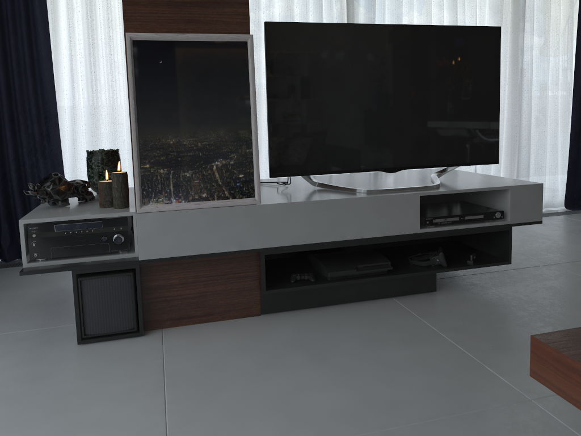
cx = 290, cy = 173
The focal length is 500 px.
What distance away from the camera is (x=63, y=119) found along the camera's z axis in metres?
3.31

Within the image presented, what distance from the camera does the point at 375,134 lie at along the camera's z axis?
7.96 ft

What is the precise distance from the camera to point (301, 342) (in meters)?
1.93

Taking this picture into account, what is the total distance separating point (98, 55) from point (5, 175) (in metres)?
0.97

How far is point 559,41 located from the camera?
4202 millimetres

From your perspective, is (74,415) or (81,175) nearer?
(74,415)

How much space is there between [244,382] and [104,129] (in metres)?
2.29

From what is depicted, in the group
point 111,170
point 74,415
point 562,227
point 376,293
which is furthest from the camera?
point 562,227

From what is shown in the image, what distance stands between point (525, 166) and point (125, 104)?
10.6 ft

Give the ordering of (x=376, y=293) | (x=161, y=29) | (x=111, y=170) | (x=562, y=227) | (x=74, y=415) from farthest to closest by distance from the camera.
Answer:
1. (x=562, y=227)
2. (x=376, y=293)
3. (x=111, y=170)
4. (x=161, y=29)
5. (x=74, y=415)

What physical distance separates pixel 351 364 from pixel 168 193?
3.11 ft

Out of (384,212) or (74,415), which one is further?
(384,212)

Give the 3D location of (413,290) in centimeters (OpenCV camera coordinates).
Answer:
(59, 56, 239)

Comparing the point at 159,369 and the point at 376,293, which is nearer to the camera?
the point at 159,369

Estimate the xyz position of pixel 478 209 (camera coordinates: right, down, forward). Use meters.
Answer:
(0.93, 0.18, 2.47)

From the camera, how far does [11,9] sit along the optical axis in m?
3.07

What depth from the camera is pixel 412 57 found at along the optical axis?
7.99 ft

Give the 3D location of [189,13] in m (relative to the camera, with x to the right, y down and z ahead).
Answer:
(-0.40, -0.64, 2.00)

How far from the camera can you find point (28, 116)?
10.4 ft

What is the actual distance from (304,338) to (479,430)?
2.49 ft

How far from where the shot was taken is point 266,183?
2719 millimetres

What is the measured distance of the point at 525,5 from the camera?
405 centimetres

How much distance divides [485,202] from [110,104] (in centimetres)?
243
